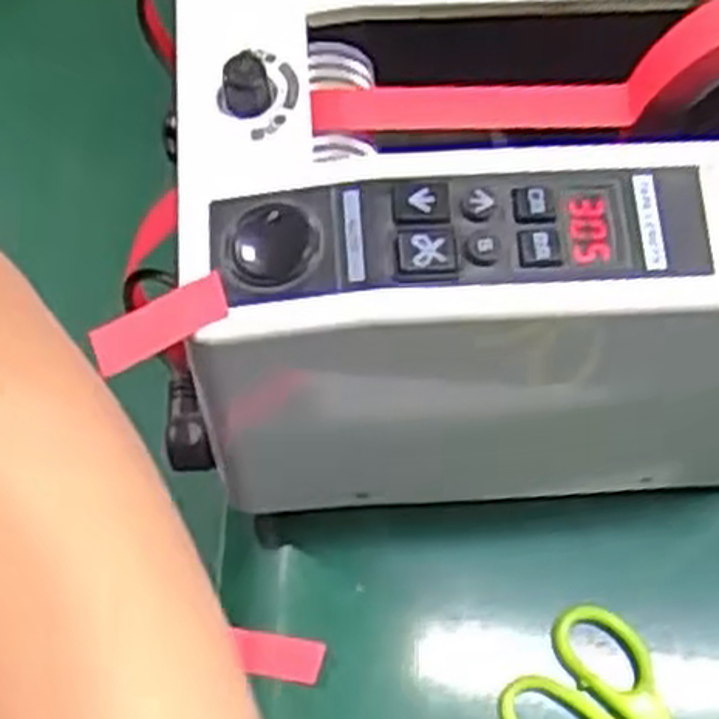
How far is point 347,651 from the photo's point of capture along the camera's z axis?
412mm

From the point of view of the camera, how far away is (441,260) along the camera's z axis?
12.18 inches

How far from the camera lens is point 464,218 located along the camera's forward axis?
314mm

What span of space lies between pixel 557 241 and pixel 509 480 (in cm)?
12.6

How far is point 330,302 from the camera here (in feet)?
1.00

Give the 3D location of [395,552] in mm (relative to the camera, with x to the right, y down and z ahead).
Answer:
(14, 75, 424)

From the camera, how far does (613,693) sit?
1.289ft

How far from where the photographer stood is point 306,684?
400 mm

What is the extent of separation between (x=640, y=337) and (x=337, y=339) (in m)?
0.09

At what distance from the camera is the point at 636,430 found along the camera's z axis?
374 mm

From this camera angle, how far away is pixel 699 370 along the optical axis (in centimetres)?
33.7

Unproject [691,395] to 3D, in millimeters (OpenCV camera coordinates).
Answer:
(106, 12, 352)

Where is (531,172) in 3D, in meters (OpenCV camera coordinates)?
(0.050, -0.052, 0.329)

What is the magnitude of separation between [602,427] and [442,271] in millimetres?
97

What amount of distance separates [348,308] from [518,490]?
0.15 metres

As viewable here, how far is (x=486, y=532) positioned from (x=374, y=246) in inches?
6.14

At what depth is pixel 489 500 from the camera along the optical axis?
1.410 feet
